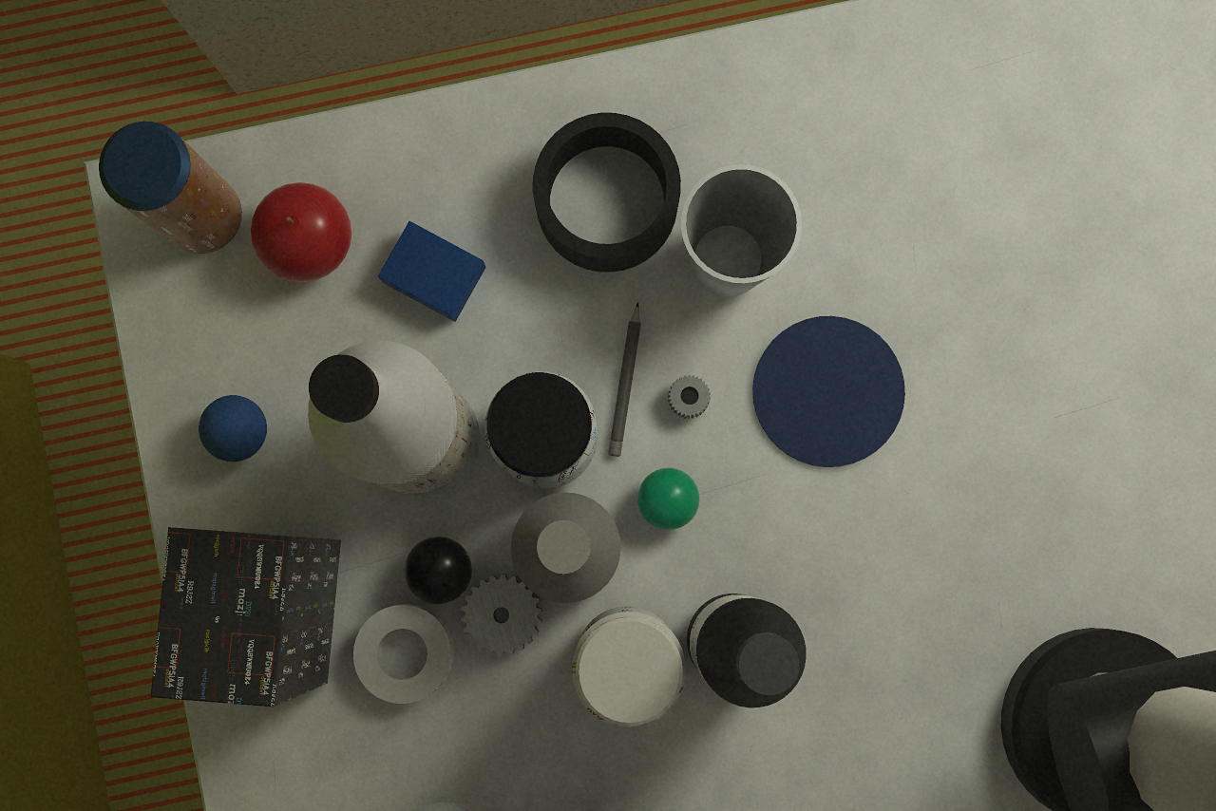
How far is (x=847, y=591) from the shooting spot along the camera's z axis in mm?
996

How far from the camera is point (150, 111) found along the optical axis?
5.614 feet

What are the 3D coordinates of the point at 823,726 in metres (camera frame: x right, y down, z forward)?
(0.138, 0.206, 0.988)

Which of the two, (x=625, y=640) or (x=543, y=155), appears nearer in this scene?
(x=625, y=640)

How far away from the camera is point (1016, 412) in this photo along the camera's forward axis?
1.007 metres

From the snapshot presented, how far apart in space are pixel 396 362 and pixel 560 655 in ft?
0.919

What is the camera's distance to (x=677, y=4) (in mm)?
1722

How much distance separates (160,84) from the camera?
1714mm

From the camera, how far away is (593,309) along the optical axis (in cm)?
101.5

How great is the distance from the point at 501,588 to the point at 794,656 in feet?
0.888

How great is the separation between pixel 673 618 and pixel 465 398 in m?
0.197

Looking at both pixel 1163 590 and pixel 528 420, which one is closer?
pixel 528 420

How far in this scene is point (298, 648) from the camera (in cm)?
88.9

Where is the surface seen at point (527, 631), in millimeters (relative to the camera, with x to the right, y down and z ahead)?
(-51, 143, 978)

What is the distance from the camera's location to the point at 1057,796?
94.9 centimetres

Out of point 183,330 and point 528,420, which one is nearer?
point 528,420

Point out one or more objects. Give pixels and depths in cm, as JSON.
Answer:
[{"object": "box", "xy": [244, 616], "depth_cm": 83.8}, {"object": "jar", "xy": [541, 429], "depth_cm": 90.7}]

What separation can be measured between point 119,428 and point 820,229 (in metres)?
0.951
